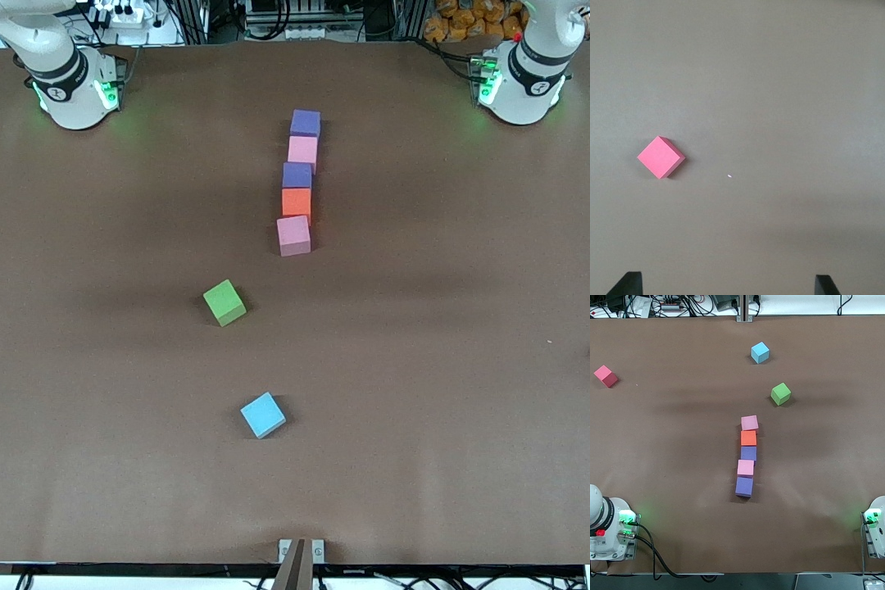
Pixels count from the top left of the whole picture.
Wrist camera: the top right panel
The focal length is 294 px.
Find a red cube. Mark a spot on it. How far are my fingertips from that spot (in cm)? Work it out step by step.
Where the fingertips would meet: pixel (728, 289), depth ≈ 16.4 cm
Red cube: pixel (660, 157), depth ≈ 55.7 cm
Forward = object depth - fingertip depth = 55.7 - 16.4 = 39.3 cm
Right of the fingertips ≈ -15.4 cm
Down from the fingertips ≈ -10.4 cm
Straight-line distance = sqrt(forward^2 + right^2 + down^2) = sqrt(39.3^2 + (-15.4)^2 + (-10.4)^2) = 43.5 cm
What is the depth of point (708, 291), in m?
0.637
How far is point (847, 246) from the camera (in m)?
0.648
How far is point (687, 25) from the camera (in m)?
0.601
